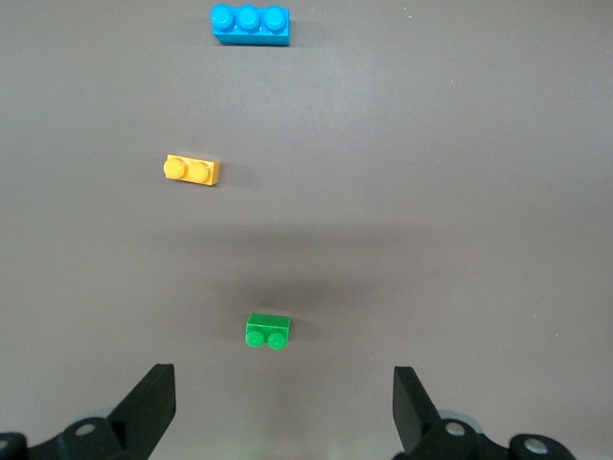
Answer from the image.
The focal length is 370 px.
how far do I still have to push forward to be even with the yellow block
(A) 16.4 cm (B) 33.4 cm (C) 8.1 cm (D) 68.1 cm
B
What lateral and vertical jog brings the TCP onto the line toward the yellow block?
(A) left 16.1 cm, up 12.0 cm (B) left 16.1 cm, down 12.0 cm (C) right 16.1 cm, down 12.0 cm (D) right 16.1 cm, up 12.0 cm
A
